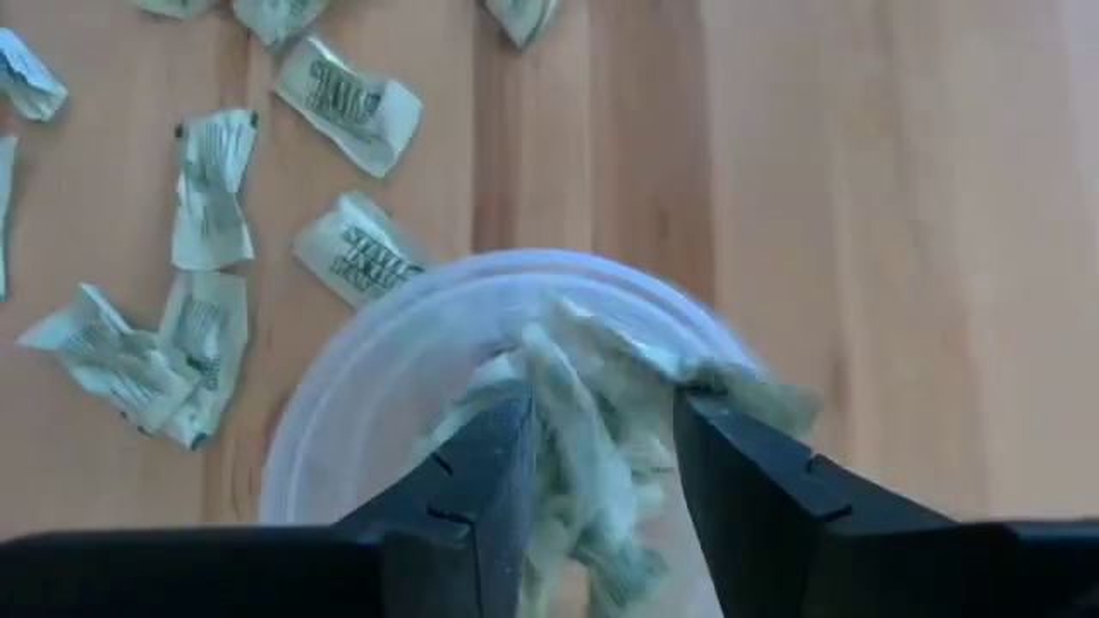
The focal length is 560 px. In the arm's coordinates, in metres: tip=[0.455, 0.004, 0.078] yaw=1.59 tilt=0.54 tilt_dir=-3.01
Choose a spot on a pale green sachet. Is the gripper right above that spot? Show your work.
Pale green sachet: pixel (356, 105)
Where the gripper would land: (611, 407)
Gap right in the image ≈ -0.092 m
Gap up in the image ≈ 0.111 m
Image right, in the arm's axes = (cos(yaw), sin(yaw)) = (cos(1.59), sin(1.59)) = (-0.019, 1.000)
Image up, in the arm's axes = (-sin(yaw), cos(yaw)) = (-1.000, -0.019)
Move = gap right · image right + gap up · image up = -0.092 · (-0.019, 1.000) + 0.111 · (-1.000, -0.019) = (-0.109, -0.094) m
New position = tip + move = (0.455, 0.004) + (-0.109, -0.094) = (0.346, -0.090) m
Length of the move = √((-0.109)² + (-0.094)²) = 0.144 m
Lined up (within 0.02 m)? 0.144 ≥ 0.02, so no
